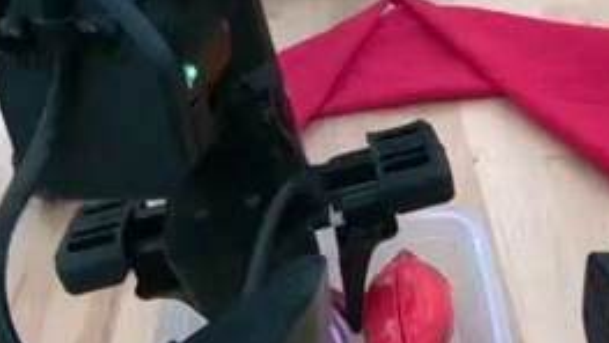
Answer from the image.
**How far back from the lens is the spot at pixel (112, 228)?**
Roughly 34.5 centimeters

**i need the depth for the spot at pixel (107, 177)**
Roughly 23.9 centimeters

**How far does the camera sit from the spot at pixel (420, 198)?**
Roughly 33.1 centimeters

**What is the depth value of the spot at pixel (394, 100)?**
Roughly 57.4 centimeters

